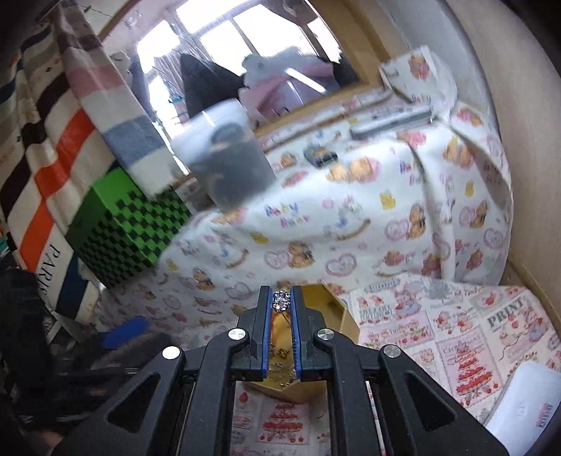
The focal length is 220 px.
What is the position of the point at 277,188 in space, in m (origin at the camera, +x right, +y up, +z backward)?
(-0.003, 0.047, -0.207)

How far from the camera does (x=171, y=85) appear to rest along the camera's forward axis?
2.331ft

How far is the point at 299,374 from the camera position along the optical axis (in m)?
0.07

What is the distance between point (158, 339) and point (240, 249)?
0.447 ft

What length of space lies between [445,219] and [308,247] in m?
0.14

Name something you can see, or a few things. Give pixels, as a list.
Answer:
- striped cloth (59, 168)
- white card (522, 400)
- box (336, 309)

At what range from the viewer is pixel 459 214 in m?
0.17

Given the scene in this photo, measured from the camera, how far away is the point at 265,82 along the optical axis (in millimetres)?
299

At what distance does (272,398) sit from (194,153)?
0.26 metres

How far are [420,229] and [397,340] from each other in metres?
0.11

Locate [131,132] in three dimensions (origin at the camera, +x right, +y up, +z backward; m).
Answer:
(-0.198, 0.139, -0.210)

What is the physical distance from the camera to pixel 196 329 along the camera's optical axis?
31.7 cm

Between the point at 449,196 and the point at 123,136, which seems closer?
the point at 449,196

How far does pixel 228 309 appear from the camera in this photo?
0.29 meters

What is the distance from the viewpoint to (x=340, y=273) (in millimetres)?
236

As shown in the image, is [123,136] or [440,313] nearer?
[440,313]

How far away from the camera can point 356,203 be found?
0.18 metres

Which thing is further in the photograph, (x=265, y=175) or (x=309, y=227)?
(x=265, y=175)
